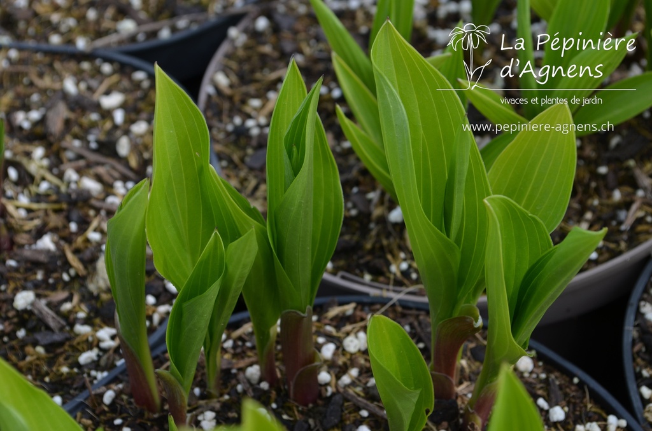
What width must the gripper clear to close on the hosta plant at x=463, y=197 in centimeters? Answer in JSON. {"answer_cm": 4.5}
I'm curious how long the green hosta leaf at x=408, y=191 is. Report lengths in centimeters. Answer in JSON. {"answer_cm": 6.8}
Let me know the depth of the green leaf blade at x=177, y=183. Report lengths in centimeters. Answer in JSON. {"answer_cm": 26.7}
